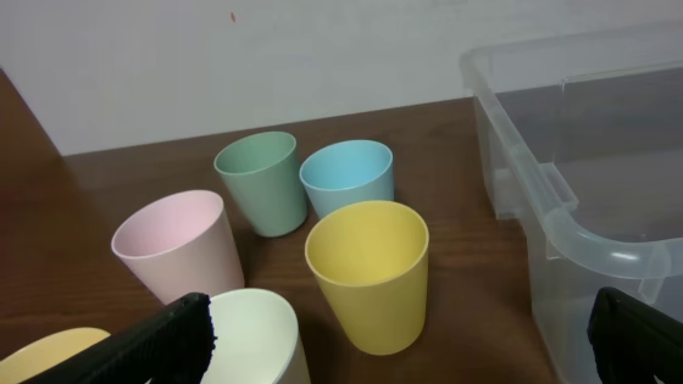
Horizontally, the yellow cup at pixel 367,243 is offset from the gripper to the left.
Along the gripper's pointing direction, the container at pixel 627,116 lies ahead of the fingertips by 311 millimeters.
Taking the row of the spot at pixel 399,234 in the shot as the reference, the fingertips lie below it.
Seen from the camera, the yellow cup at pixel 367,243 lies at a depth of 285 millimeters.
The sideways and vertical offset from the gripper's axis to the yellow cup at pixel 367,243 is 18 millimeters to the left and 99 millimeters down.
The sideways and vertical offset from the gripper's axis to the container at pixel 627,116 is 236 millimeters to the right and 52 millimeters down.
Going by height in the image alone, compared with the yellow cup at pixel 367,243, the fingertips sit lower.
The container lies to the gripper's right.
